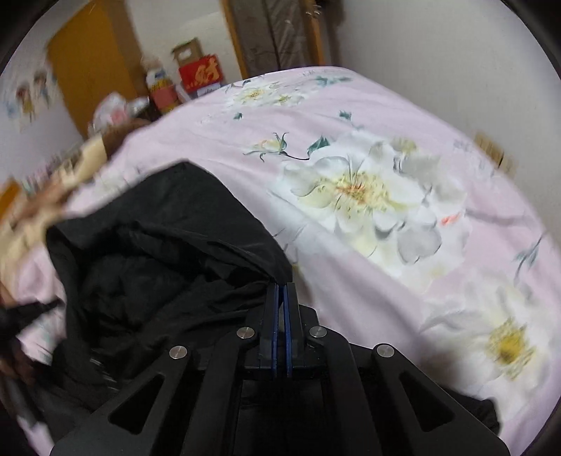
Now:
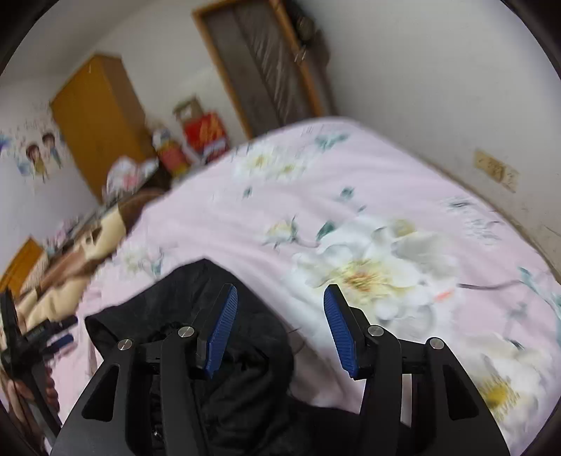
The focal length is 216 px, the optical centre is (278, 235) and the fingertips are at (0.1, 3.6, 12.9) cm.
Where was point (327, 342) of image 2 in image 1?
[311, 248]
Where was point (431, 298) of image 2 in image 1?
[435, 219]
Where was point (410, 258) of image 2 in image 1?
[412, 175]
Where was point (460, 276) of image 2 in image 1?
[467, 201]
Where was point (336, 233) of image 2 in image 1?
[329, 148]
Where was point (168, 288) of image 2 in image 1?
[136, 193]
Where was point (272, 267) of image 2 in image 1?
[256, 176]
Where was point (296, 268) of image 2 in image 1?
[282, 177]
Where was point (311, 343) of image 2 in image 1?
[293, 247]
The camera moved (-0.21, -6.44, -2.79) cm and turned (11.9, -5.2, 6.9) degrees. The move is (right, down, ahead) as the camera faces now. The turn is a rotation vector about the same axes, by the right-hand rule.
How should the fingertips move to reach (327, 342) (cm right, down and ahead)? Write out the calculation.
Same point in image 1: (311, 248)
Lens distortion: too large to triangulate
Estimated depth ≈ 19.4 cm
Right of the camera ≈ 4.9 cm
Down from the camera ≈ 10.8 cm
Offset = (right, down, depth) − fingertips = (4.9, 10.8, 19.4) − (0.1, 3.6, 12.9) = (4.8, 7.2, 6.5) cm
Between the fingers? no
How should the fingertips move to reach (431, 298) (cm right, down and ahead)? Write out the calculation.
Same point in image 1: (435, 219)
Lens distortion: too large to triangulate
Estimated depth ≈ 16.8 cm
Right of the camera ≈ 15.1 cm
Down from the camera ≈ 6.2 cm
Offset = (right, down, depth) − fingertips = (15.1, 6.2, 16.8) − (0.1, 3.6, 12.9) = (15.0, 2.6, 3.9) cm
Between the fingers? no
